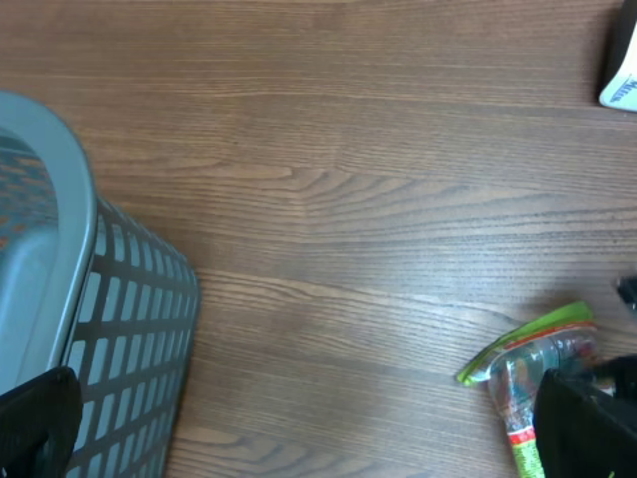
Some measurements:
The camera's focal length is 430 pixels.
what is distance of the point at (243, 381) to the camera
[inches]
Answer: about 17.4 inches
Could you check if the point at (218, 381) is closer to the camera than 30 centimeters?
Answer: no
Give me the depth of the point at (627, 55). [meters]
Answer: about 0.401 meters
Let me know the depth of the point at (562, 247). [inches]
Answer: about 17.0 inches
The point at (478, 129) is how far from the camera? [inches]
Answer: about 18.3 inches
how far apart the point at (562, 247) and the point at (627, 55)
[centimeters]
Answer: about 18.4 centimeters
